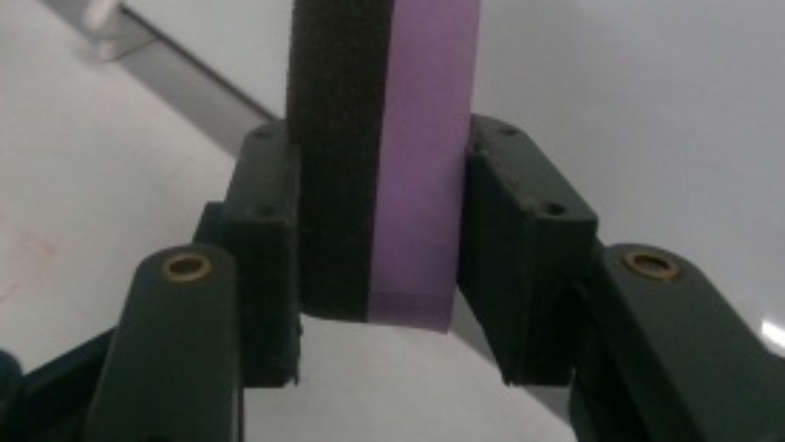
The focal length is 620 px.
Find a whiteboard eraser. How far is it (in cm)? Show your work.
Pixel: (386, 35)
Edge pixels: (289, 46), (475, 63)
Span in the image = √((475 − 289)² + (63 − 46)²) = 187 px
Real span ≈ 2.9 cm
Distance = focal length × real span ÷ span in the image = 620 × 2.9 ÷ 187 = 9.6 cm
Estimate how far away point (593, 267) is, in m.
0.074
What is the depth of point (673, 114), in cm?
16.9
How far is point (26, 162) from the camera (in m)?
0.234
